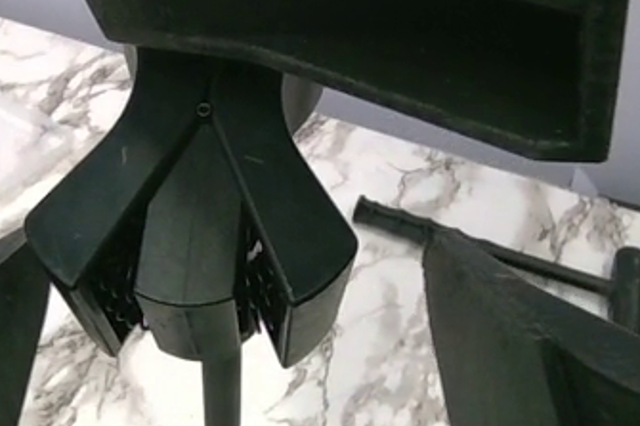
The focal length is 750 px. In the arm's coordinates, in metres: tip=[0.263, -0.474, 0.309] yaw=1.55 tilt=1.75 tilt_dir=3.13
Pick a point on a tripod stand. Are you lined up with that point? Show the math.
Tripod stand: at (195, 228)
Spot straight below the gripper: (234, 250)
Error right in the picture ≈ -0.007 m
Error up in the picture ≈ -0.017 m (measured in the arm's xy plane; from this camera angle, the point appears above the landing spot)
Picture right, in the arm's axes = (cos(yaw), sin(yaw)) = (cos(1.55), sin(1.55)) = (0.021, 1.000)
Picture up, in the arm's axes = (-sin(yaw), cos(yaw)) = (-1.000, 0.021)
Move = error right × picture right + error up × picture up = -0.007 × (0.021, 1.000) + (-0.017) × (-1.000, 0.021) = (0.017, -0.007) m
Target = tip + move = (0.263, -0.474) + (0.017, -0.007) = (0.280, -0.481) m
Distance to move = √(0.017² + (-0.007)²) = 0.018 m
Lined up (within 0.02 m)? 0.018 < 0.02, so yes
